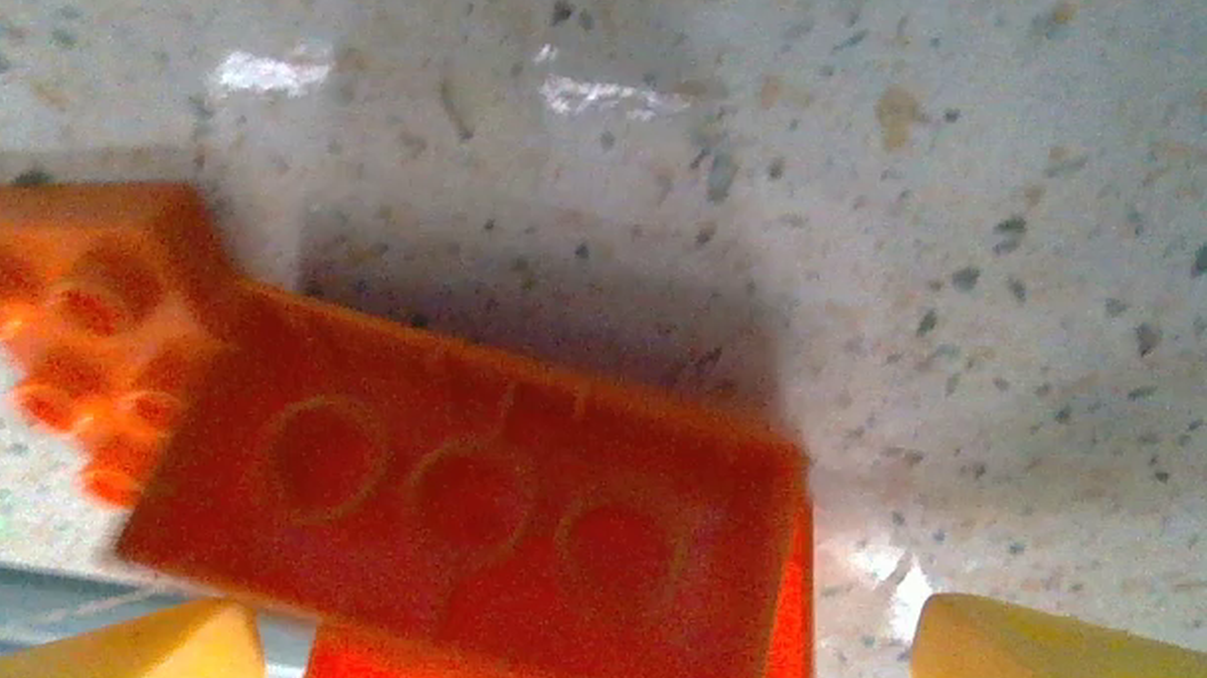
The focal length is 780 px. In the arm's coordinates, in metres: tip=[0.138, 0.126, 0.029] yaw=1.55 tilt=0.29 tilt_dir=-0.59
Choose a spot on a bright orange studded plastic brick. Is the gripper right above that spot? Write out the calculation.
Bright orange studded plastic brick: at (537, 545)
Spot straight below the gripper: (585, 635)
Error right in the image: about -0.004 m
Error up in the image: about 0.019 m
Image right, in the arm's axes = (cos(yaw), sin(yaw)) = (cos(1.55), sin(1.55)) = (0.021, 1.000)
Image up, in the arm's axes = (-sin(yaw), cos(yaw)) = (-1.000, 0.021)
Move = error right * image right + error up * image up = -0.004 * (0.021, 1.000) + 0.019 * (-1.000, 0.021) = (-0.019, -0.004) m
Target = tip + move = (0.138, 0.126) + (-0.019, -0.004) = (0.119, 0.122) m
Length of the move = sqrt((-0.019)^2 + (-0.004)^2) = 0.019 m
Lined up (within 0.02 m)? 0.019 < 0.02, so yes
